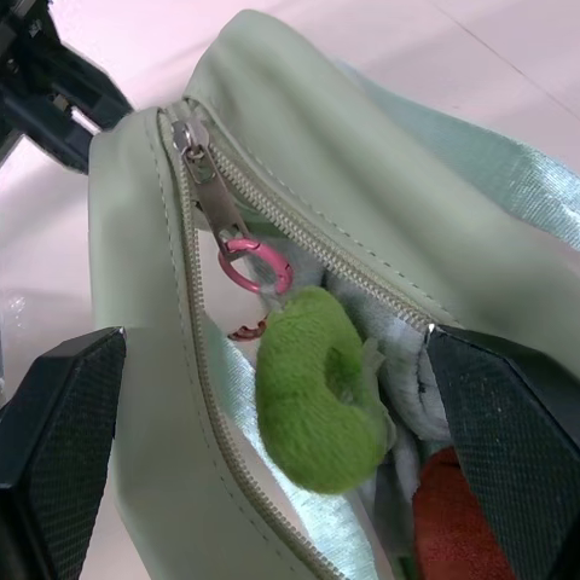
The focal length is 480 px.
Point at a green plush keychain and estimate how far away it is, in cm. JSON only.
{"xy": [326, 428], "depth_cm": 9.9}
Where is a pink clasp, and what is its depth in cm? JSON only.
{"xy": [241, 244], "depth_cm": 12.9}
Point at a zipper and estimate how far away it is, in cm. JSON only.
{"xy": [208, 178], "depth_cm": 11.5}
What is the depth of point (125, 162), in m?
0.112
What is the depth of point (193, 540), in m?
0.090
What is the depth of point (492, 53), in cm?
28.9
